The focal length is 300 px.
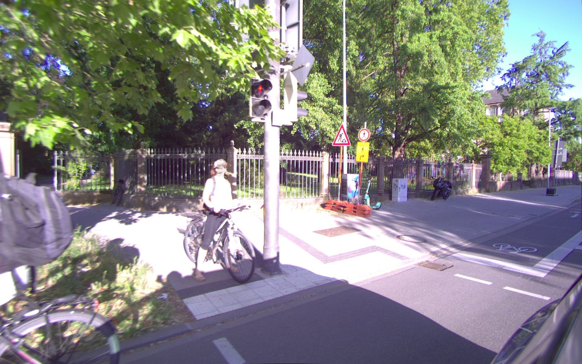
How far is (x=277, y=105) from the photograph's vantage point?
461cm

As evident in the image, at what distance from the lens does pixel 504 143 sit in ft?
76.7

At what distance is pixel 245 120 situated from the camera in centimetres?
1212

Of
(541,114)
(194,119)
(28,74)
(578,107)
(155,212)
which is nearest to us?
(28,74)

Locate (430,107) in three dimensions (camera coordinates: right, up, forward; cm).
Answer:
(691, 328, 1454)

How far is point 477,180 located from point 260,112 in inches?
927

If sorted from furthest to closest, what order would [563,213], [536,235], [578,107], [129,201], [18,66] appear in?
1. [578,107]
2. [563,213]
3. [129,201]
4. [536,235]
5. [18,66]

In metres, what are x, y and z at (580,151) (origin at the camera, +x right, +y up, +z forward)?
(45.47, 3.99, 46.59)

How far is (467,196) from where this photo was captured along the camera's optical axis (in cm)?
1727

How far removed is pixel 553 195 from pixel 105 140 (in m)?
29.5

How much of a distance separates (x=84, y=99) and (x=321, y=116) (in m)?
9.45

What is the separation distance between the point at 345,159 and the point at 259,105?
764cm

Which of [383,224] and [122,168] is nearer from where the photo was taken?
[383,224]

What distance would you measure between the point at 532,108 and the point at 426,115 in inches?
1938

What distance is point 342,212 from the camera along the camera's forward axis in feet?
33.3

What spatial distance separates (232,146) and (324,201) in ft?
63.9

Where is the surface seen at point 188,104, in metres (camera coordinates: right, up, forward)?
(-1.66, 1.20, 5.06)

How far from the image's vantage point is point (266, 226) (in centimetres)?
791

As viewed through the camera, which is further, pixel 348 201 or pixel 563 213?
pixel 563 213

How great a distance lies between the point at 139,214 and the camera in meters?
9.37

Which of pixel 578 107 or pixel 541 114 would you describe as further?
pixel 541 114

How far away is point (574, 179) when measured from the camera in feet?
143

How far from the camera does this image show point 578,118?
38955 millimetres
